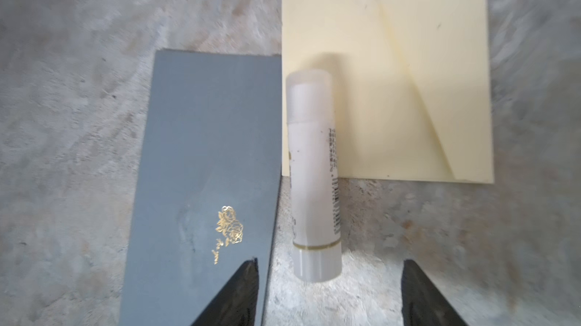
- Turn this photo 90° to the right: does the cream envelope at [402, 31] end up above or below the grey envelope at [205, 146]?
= below
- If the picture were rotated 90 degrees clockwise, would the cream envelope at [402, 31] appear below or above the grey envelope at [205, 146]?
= below
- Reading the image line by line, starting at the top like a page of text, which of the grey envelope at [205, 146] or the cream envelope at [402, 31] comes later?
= the grey envelope
